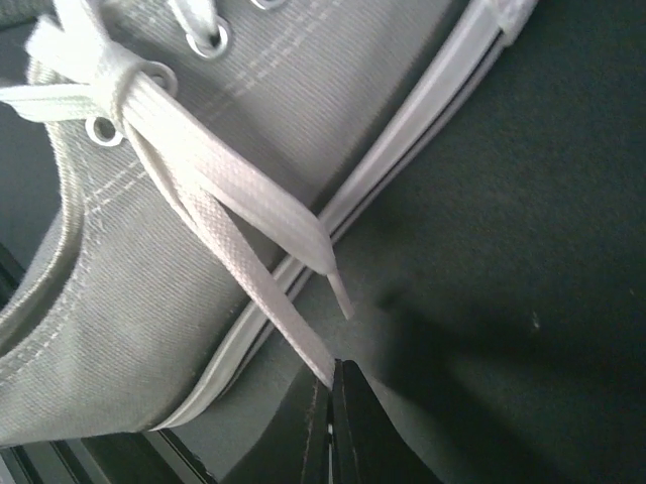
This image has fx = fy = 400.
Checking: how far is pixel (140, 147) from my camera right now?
8.5 cm or so.

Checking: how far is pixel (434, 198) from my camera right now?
11.1 cm or so.

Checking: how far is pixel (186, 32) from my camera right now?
8.7 cm or so.

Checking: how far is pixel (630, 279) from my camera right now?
8.7 cm or so.

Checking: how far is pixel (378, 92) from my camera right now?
8.9 cm or so.

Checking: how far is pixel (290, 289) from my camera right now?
12.0 cm or so.

